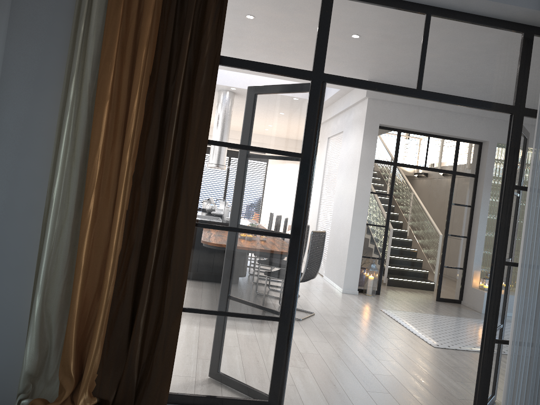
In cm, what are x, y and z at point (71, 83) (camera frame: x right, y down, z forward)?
(-104, -56, 246)

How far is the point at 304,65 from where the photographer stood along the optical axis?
2.95m

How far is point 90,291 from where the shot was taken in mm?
2483

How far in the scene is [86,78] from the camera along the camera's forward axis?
2500mm

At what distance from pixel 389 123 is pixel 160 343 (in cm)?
583

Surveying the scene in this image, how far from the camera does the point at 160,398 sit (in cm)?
239

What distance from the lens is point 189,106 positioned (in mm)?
2528

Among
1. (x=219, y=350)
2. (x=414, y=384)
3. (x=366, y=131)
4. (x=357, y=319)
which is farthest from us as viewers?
(x=366, y=131)

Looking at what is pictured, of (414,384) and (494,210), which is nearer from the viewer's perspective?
(414,384)

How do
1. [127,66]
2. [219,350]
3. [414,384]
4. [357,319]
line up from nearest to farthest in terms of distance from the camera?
[127,66] < [219,350] < [414,384] < [357,319]

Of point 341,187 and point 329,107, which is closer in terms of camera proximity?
point 341,187

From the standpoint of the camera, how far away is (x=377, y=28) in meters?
3.01

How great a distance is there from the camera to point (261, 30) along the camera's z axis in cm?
291

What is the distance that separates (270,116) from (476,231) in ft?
19.2

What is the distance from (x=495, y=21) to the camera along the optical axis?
3101mm

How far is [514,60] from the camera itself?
123 inches

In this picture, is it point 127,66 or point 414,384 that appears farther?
point 414,384

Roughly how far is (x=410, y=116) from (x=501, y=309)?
4.77 m

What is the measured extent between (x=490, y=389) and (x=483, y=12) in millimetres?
2487

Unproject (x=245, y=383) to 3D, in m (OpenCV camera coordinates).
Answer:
(-0.15, 1.20, 2.91)

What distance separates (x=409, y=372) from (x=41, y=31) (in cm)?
374

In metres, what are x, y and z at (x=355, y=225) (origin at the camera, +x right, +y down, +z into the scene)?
(1.34, 0.55, 7.30)

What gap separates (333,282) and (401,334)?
2611 millimetres
